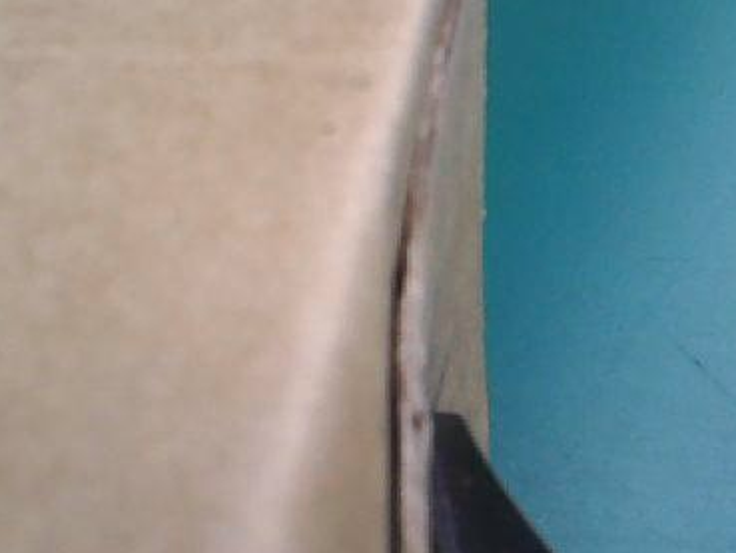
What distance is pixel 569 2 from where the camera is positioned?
346 millimetres

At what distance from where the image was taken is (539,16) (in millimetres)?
344

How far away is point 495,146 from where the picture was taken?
31.3 cm

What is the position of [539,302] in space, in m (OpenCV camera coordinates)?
(0.048, 0.007, 0.279)

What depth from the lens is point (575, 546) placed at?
0.788 feet

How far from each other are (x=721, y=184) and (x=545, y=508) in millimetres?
114

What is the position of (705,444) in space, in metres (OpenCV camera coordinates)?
(0.084, 0.042, 0.250)

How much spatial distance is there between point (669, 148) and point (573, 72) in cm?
4.4

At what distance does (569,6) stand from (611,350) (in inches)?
5.47

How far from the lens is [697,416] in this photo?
254 millimetres

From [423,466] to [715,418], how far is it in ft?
0.562

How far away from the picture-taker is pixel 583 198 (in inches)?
11.69

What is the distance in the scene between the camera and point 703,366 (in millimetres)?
262

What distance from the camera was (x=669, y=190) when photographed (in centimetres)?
29.5

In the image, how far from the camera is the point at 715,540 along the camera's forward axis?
237mm

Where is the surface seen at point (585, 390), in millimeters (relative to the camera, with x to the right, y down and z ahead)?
(58, 30, 263)

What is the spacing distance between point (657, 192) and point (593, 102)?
41 mm
